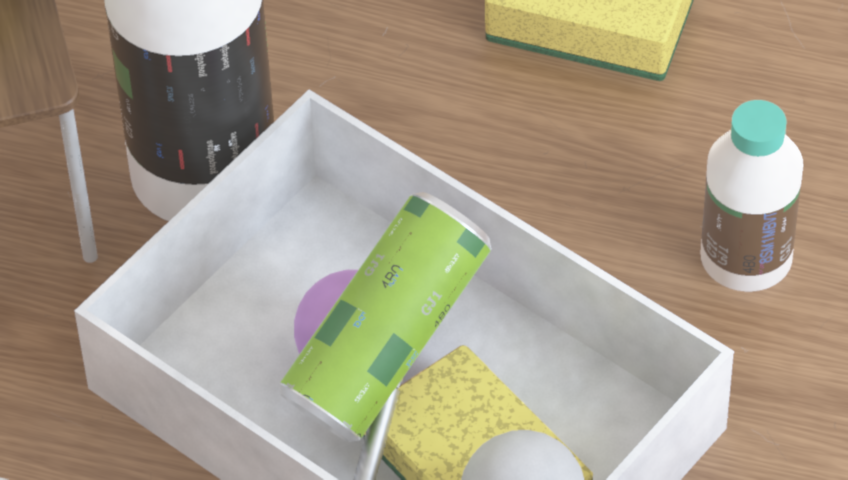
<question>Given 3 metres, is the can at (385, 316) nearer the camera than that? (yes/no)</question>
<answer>Yes.</answer>
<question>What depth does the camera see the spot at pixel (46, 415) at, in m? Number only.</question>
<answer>1.86</answer>
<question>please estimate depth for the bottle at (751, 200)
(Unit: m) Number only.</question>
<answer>1.83</answer>
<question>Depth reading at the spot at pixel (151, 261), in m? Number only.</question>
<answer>1.84</answer>
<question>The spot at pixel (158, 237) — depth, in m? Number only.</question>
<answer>1.84</answer>
